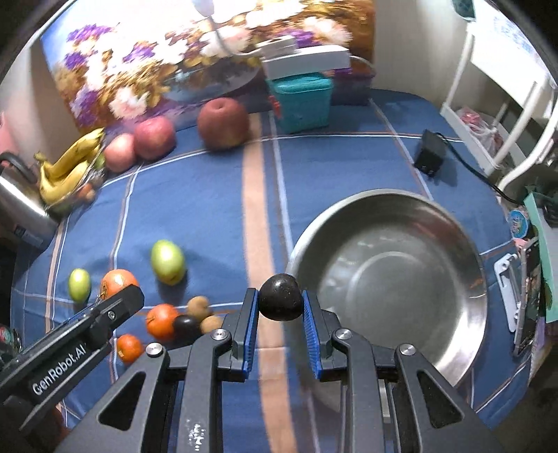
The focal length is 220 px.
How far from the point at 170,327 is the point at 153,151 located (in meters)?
0.27

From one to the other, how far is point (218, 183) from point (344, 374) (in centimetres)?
25.3

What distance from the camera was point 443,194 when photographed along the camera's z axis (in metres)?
0.23

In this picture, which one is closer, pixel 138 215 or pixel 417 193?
pixel 417 193

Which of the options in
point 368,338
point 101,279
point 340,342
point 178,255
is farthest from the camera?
point 101,279

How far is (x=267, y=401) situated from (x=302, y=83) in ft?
1.20

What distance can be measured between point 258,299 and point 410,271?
6.99 inches

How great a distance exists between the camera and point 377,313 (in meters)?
0.19

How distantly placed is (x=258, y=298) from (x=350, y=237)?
139 millimetres

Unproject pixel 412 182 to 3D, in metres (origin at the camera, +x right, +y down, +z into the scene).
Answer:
(0.186, -0.078, 0.245)

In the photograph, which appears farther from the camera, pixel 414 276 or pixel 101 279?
pixel 101 279

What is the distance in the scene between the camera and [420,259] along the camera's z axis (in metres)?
0.20

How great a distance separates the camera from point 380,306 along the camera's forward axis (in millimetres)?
190

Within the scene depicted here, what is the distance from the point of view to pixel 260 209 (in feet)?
0.78

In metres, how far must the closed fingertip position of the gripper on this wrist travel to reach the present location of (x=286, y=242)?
0.10

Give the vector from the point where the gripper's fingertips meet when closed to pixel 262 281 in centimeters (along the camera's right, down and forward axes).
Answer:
(-1.7, 0.5, 8.0)

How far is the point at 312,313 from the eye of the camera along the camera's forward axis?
0.308 feet

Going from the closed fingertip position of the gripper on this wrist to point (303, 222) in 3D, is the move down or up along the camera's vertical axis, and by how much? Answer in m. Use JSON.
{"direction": "up", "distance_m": 0.055}

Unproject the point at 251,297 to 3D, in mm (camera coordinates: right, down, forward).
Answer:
(-13, 30, 106)

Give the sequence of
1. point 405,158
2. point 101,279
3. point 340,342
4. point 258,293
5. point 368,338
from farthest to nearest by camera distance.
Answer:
point 405,158
point 101,279
point 368,338
point 258,293
point 340,342

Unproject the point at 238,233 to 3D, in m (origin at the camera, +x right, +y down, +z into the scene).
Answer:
(-0.043, -0.007, 0.230)

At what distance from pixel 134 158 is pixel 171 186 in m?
0.13

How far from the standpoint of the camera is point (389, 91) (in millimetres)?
348

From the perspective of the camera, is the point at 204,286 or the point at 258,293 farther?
the point at 204,286

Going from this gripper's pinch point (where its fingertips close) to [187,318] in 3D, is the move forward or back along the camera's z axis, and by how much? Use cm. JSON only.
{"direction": "forward", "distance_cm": 4.0}

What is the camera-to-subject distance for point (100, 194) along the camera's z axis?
29.1 centimetres

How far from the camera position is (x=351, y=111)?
0.31 metres
